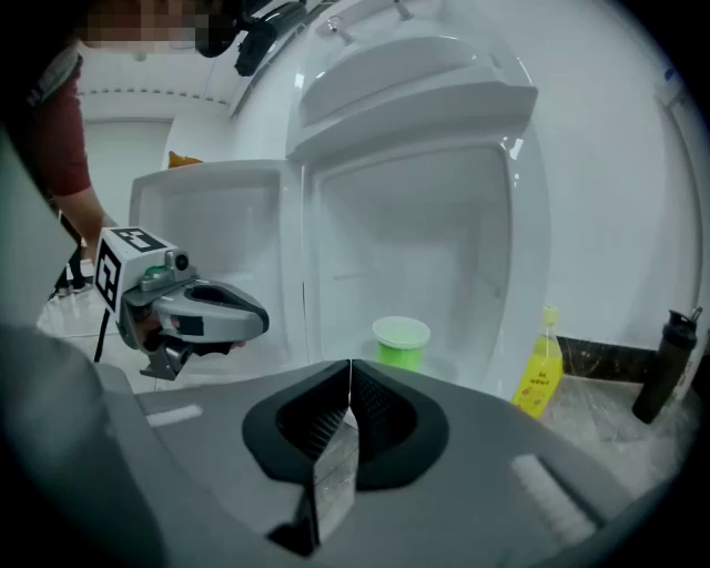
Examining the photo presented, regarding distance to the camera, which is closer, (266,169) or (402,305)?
(266,169)

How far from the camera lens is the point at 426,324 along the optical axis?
0.310 metres

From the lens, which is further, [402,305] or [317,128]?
[402,305]

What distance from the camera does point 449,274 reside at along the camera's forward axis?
27.8 centimetres

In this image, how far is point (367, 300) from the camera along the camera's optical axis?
13.56 inches

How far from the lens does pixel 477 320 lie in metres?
0.249

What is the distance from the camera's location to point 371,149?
169 mm

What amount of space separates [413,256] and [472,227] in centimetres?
12.0

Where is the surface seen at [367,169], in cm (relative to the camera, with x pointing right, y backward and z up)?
(2.1, -19.0, 13.8)

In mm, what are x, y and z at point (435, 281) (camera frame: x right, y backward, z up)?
(159, -296, -7)

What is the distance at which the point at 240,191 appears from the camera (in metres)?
0.221

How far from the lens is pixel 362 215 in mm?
305

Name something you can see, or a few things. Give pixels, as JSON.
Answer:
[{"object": "yellow bottle", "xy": [539, 365]}, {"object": "dark bottle", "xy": [665, 365]}]

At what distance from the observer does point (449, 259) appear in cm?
27.5

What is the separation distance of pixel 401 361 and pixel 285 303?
176 millimetres

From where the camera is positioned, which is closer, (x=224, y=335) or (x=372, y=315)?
(x=224, y=335)

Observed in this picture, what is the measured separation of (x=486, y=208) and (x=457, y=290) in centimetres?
15.0

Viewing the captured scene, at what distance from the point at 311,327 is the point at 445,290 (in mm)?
246
